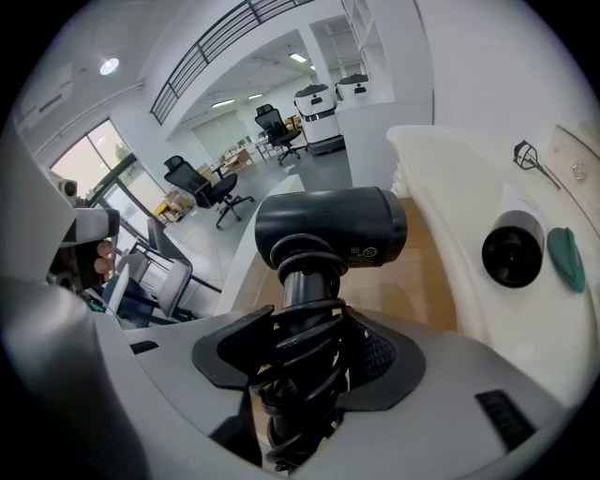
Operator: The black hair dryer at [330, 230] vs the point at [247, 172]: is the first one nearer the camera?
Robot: Yes.
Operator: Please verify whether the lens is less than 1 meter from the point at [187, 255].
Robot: No.
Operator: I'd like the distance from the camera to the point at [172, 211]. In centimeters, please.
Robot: 345.5 centimeters.
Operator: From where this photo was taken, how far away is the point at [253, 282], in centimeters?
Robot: 15.9 centimeters.
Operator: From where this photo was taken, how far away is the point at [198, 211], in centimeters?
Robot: 282.2 centimeters.
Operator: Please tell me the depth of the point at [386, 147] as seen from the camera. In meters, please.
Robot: 0.748 meters.
